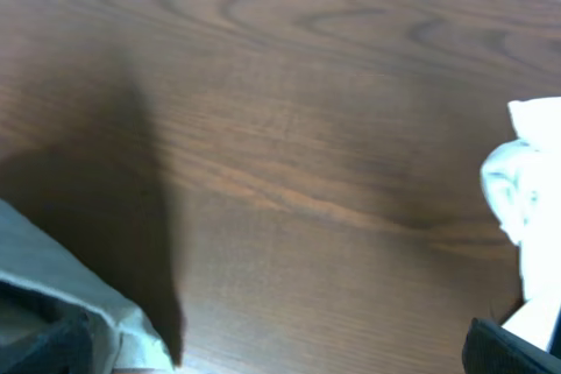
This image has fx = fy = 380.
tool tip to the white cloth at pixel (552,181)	39.2 cm.
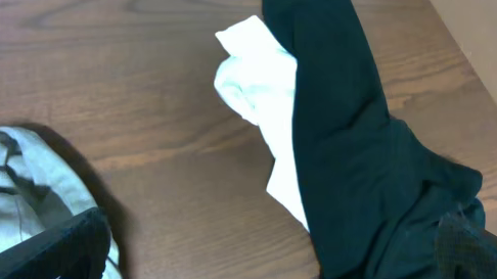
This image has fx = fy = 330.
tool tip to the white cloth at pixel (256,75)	39.0 cm.
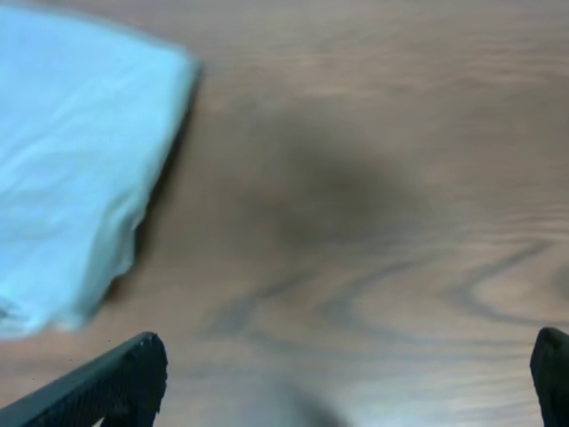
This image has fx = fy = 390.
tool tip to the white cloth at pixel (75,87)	36.5 cm.
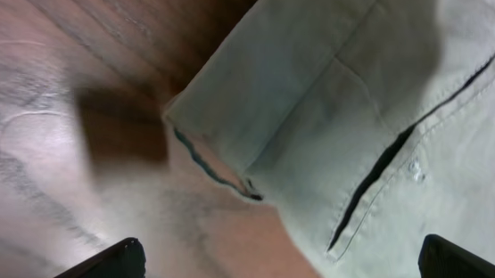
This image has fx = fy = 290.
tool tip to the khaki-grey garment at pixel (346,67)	8.9 cm.
